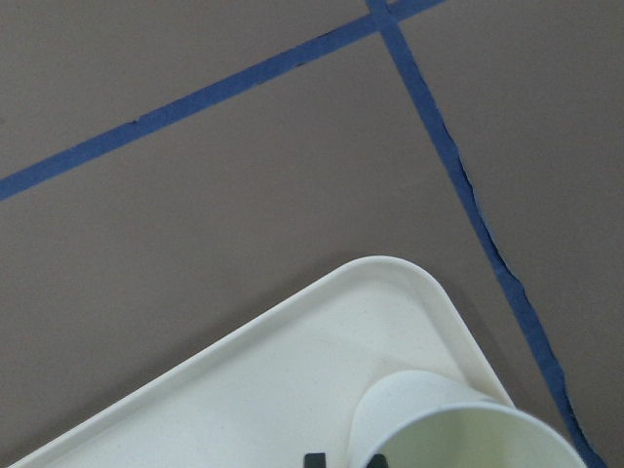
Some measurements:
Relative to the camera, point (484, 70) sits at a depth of twenty-two centimetres.
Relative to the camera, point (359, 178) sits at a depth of twenty-two centimetres.
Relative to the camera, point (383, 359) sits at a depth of twenty-two centimetres.
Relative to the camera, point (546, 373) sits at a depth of twenty-two centimetres.
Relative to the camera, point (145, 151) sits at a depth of twenty-two centimetres.
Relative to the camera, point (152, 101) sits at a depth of twenty-three centimetres.
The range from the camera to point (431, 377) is twenty-one centimetres.
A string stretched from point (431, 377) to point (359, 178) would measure ten centimetres.
